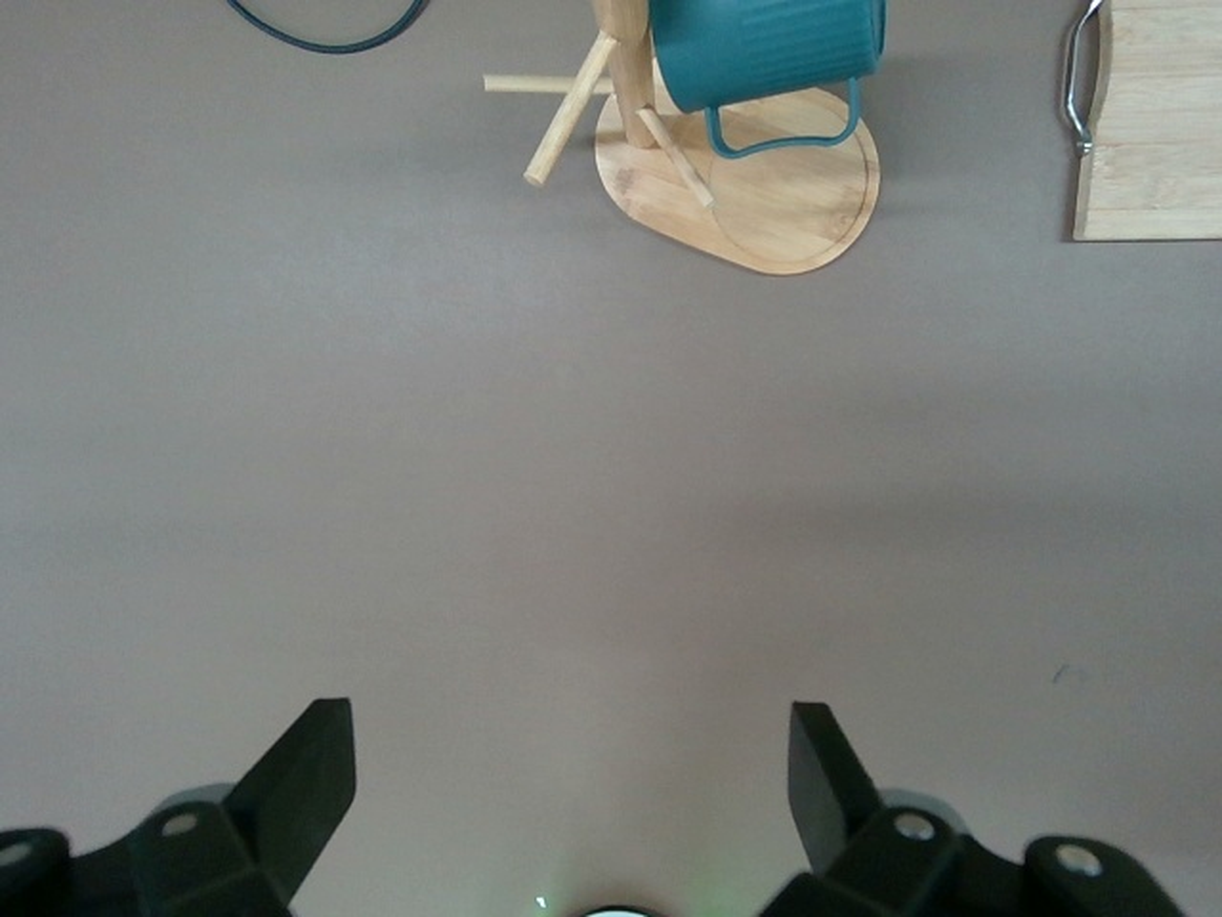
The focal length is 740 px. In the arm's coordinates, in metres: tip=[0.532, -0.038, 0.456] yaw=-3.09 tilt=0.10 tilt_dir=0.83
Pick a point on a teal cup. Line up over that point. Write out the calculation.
Teal cup: at (728, 52)
Going straight down, the gripper lands at: (643, 455)
Offset right in the picture ≈ 0.050 m
Offset up in the picture ≈ 0.221 m
Picture right, in the arm's axes = (cos(yaw), sin(yaw)) = (cos(-3.09), sin(-3.09)) = (-0.999, -0.052)
Picture up, in the arm's axes = (-sin(yaw), cos(yaw)) = (0.052, -0.999)
Move = offset right × picture right + offset up × picture up = 0.050 × (-0.999, -0.052) + 0.221 × (0.052, -0.999) = (-0.038, -0.223) m
Target = tip + move = (0.532, -0.038) + (-0.038, -0.223) = (0.494, -0.261) m
Length of the move = √((-0.038)² + (-0.223)²) = 0.226 m
Lined up to begin with (within 0.02 m)? 0.226 ≥ 0.02, so no
